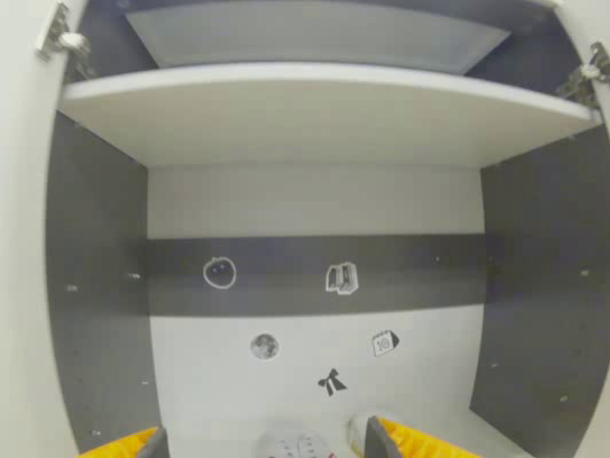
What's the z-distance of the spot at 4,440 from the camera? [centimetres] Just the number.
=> 12.3
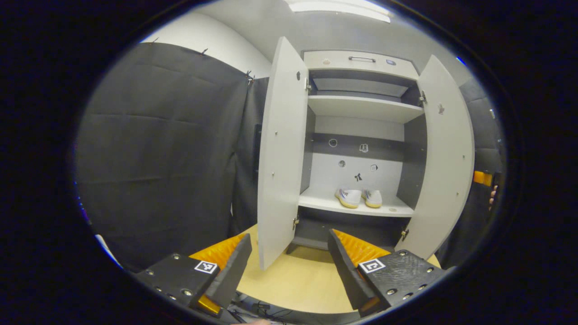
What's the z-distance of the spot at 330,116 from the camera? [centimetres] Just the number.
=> 74.3
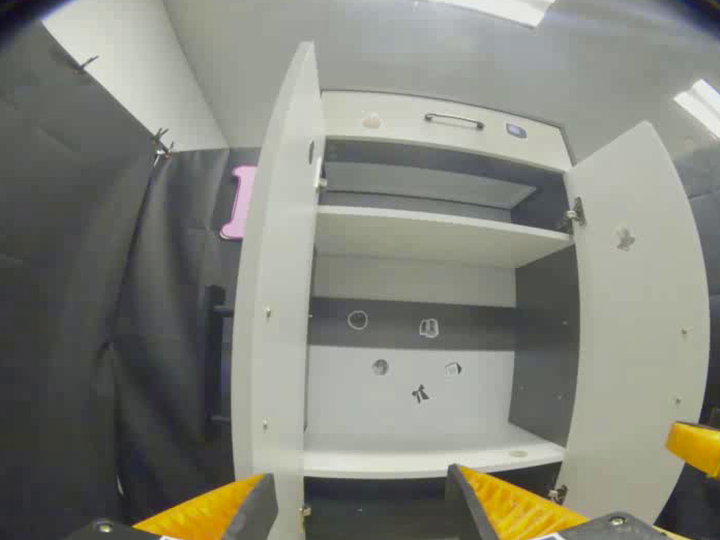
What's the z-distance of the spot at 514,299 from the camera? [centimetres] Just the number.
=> 74.5
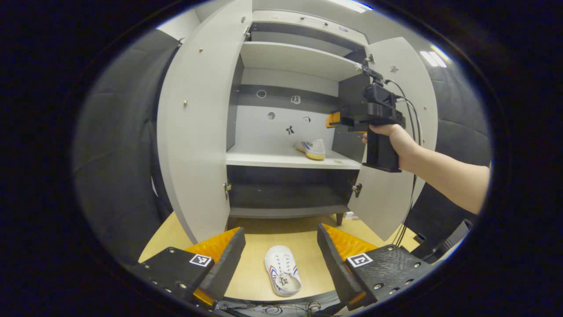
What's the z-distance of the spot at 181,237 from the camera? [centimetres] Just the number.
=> 34.6
